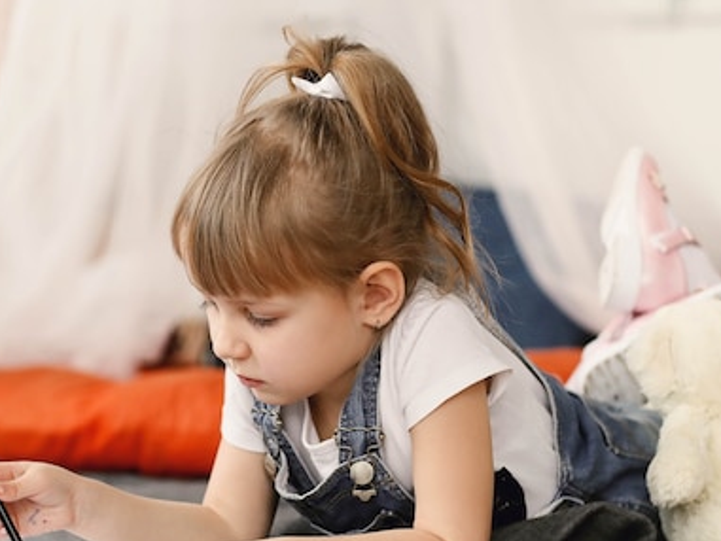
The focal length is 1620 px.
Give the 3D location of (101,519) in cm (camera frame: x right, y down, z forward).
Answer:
(-21, 20, 130)

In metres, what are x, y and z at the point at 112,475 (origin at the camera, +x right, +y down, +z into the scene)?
(-0.31, 0.26, 2.04)

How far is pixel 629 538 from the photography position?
1.43m

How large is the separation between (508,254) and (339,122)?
1144mm

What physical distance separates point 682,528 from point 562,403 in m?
0.16

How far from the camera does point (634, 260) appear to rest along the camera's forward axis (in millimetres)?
1663

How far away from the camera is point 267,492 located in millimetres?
1449

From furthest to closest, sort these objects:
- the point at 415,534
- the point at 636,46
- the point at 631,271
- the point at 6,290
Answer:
the point at 636,46
the point at 6,290
the point at 631,271
the point at 415,534

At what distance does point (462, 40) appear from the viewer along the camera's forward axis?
7.99 ft

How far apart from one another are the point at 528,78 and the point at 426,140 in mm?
1083

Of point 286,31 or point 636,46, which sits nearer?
point 286,31

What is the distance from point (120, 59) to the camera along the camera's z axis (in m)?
2.34

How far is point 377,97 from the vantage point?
133 cm

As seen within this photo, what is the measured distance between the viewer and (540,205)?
7.67 ft

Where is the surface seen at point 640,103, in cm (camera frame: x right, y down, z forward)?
(49, -29, 284)

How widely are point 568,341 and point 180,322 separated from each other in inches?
22.7

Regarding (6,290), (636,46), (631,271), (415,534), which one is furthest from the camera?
(636,46)

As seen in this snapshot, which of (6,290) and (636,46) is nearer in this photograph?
(6,290)

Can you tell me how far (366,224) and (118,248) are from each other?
1101 millimetres

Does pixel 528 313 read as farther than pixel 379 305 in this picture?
Yes

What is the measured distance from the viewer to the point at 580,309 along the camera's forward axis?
2324mm

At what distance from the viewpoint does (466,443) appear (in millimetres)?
1295

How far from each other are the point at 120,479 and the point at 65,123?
58 centimetres
